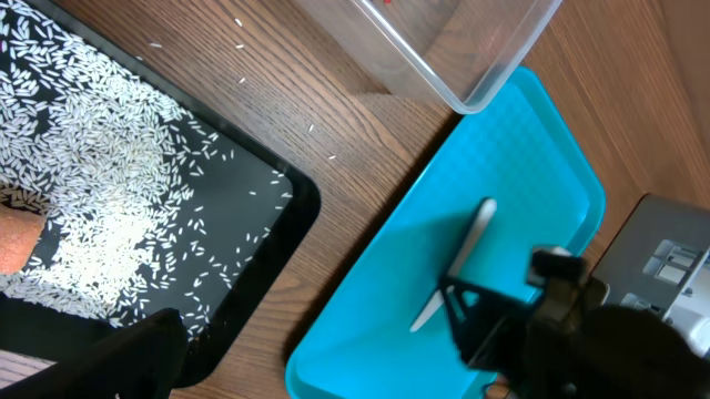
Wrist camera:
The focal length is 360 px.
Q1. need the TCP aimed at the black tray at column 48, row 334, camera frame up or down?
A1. Down.

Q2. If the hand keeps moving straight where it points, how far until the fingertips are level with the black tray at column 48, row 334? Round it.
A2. 10 cm.

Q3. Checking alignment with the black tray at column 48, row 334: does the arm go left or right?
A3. Left.

